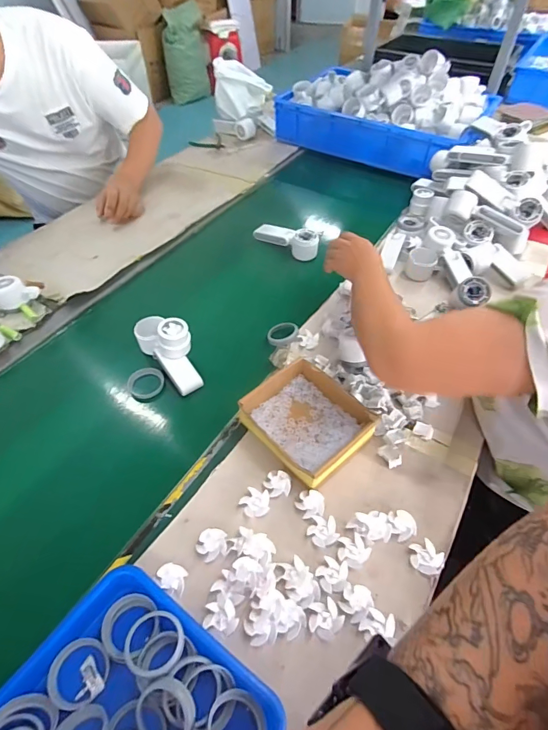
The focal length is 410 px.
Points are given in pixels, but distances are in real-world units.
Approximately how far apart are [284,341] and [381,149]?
89.3cm

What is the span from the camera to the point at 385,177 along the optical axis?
52.72 inches

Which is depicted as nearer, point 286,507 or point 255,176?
point 286,507

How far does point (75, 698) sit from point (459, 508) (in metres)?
0.508

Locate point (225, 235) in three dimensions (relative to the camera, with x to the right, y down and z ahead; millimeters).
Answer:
(-123, -328, 1024)

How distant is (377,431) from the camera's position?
0.636 meters

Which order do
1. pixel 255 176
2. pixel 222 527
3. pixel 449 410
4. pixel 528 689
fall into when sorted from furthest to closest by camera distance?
1. pixel 255 176
2. pixel 449 410
3. pixel 222 527
4. pixel 528 689

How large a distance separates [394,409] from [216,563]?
34.4 centimetres

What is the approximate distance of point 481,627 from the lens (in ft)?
0.659

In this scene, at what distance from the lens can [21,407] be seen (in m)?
0.742

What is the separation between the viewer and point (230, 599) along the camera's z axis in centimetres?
47.9

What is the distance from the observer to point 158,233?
1.017m

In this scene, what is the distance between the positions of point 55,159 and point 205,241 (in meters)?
0.611

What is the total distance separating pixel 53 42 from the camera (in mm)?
994

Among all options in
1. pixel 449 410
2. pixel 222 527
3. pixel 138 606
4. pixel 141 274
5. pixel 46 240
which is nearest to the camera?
pixel 138 606

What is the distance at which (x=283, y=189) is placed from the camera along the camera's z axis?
1227mm

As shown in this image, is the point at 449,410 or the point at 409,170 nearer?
the point at 449,410

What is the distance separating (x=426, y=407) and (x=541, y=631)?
508mm

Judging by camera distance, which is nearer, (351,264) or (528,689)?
(528,689)

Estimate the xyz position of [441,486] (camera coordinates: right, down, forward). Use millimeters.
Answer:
(242, 176, 586)

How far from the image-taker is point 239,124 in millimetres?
1464

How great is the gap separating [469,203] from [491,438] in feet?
1.910

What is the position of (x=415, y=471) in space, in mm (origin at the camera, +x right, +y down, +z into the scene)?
(208, 158, 597)
